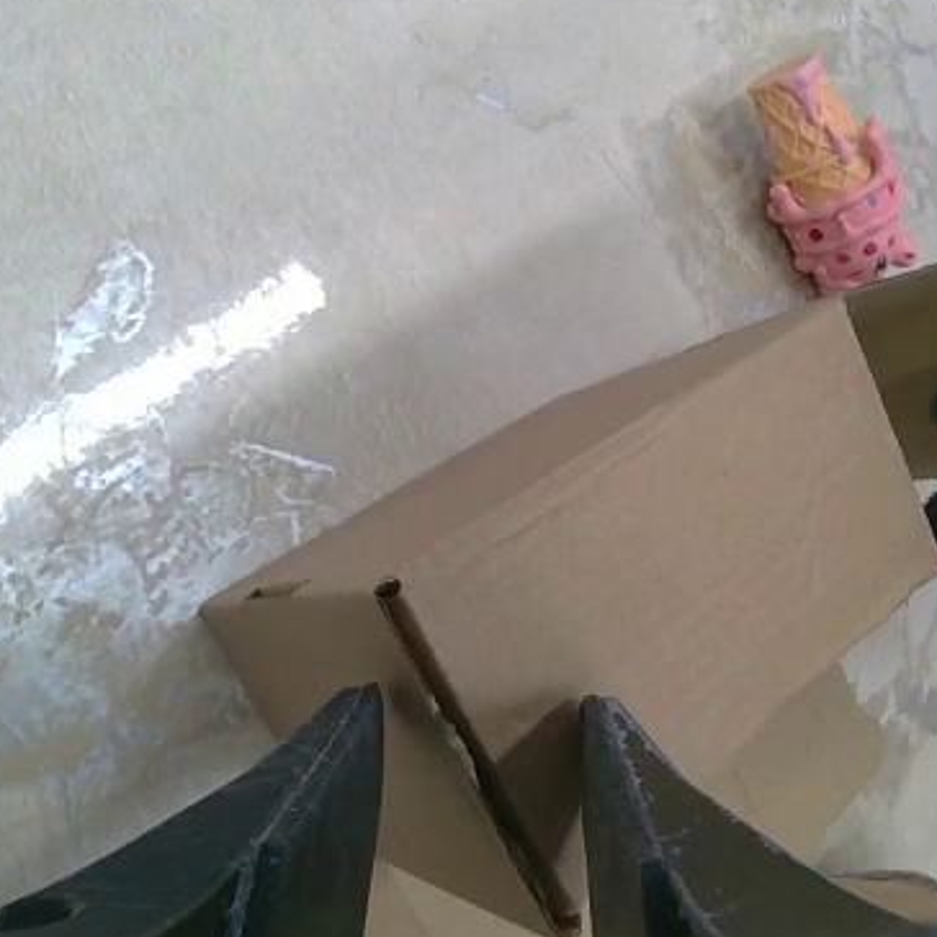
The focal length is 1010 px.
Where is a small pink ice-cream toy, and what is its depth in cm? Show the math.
Position in the image: (845, 240)
Edges: (791, 246), (900, 187)
Apparent size = √((900 − 791)² + (246 − 187)²) = 124 px
True size ≈ 3.6 cm
Depth = focal length × true size ÷ apparent size = 1010 × 3.6 ÷ 124 = 29.3 cm
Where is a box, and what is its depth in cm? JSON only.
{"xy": [675, 544], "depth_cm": 16.2}
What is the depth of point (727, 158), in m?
0.31
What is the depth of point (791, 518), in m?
0.17
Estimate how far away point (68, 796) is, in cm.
20.2
